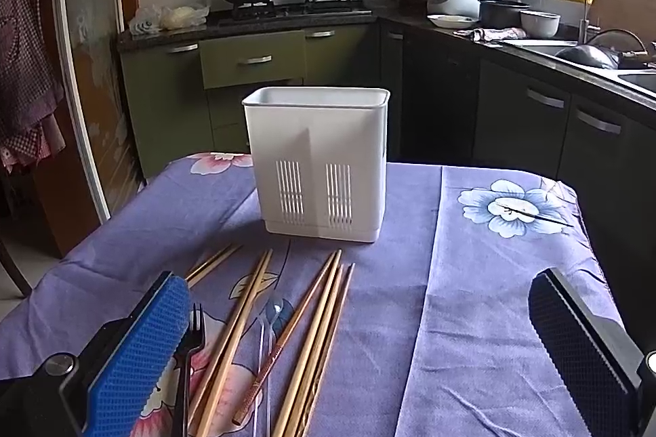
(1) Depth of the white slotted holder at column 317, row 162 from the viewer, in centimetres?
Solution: I'd say 42.1 centimetres.
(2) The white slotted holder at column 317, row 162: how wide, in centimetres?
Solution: Just about 14.0 centimetres.
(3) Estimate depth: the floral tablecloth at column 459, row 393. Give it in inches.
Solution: Close to 10.8 inches.
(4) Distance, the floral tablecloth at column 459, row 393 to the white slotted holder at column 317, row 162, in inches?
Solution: My estimate is 10.1 inches.
